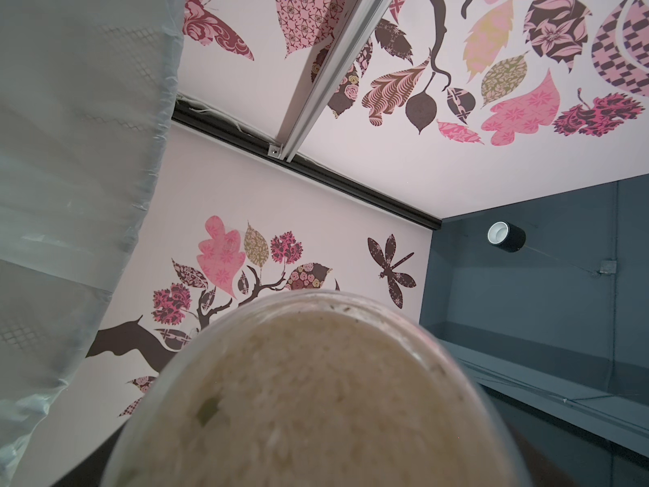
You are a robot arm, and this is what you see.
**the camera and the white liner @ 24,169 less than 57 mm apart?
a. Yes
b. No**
b. No

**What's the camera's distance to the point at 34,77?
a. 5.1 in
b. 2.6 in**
a. 5.1 in

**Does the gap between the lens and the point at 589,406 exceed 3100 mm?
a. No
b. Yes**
a. No

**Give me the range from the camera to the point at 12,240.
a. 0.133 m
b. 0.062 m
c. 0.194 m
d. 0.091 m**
a. 0.133 m

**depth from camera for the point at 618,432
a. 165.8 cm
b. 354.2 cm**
a. 165.8 cm

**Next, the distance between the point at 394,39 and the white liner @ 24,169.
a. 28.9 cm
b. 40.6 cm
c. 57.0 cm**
b. 40.6 cm

